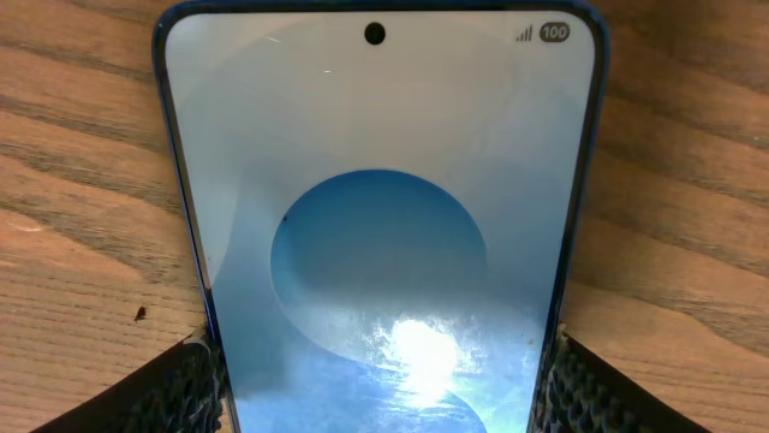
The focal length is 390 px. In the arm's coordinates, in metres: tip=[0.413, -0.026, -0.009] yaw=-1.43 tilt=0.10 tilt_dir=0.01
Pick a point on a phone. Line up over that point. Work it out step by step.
Phone: at (380, 122)
Spot straight below the gripper: (383, 355)
Gap right in the picture ~ 0.000 m
Gap up in the picture ~ 0.056 m
Picture right, in the arm's axes = (cos(yaw), sin(yaw)) = (cos(-1.43), sin(-1.43)) = (0.140, -0.990)
Picture up, in the arm's axes = (-sin(yaw), cos(yaw)) = (0.990, 0.140)
Move = gap right * picture right + gap up * picture up = 0.000 * (0.140, -0.990) + 0.056 * (0.990, 0.140) = (0.055, 0.008) m
Target = tip + move = (0.413, -0.026) + (0.055, 0.008) = (0.468, -0.018) m
Distance to move = sqrt(0.055**2 + 0.008**2) = 0.056 m
Lined up before the move (within 0.02 m)? 0.056 >= 0.02, so no
